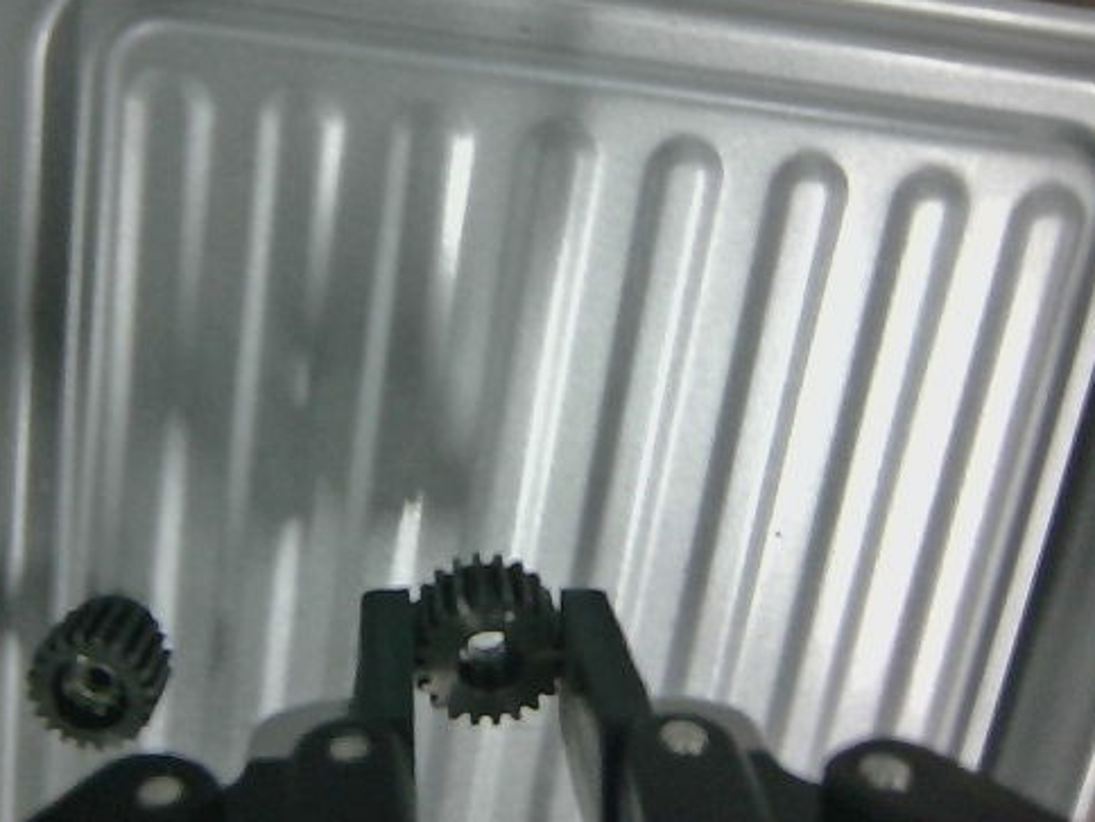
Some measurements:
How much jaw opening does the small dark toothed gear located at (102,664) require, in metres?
Approximately 0.020 metres
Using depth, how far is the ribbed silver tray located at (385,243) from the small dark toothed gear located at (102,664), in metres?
Approximately 0.082 metres
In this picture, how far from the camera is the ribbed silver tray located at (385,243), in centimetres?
Approximately 16.8 centimetres
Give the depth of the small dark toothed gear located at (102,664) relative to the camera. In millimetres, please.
Approximately 169 millimetres
